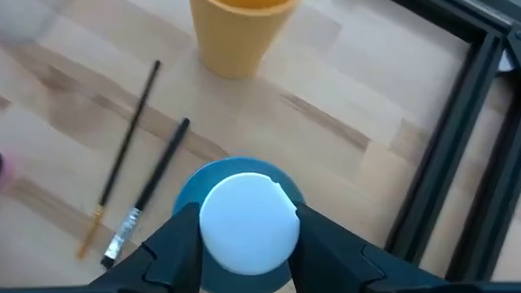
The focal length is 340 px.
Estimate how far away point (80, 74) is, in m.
0.282
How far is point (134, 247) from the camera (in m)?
0.255
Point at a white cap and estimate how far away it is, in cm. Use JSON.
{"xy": [249, 220], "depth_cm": 8.9}
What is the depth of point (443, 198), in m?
0.264
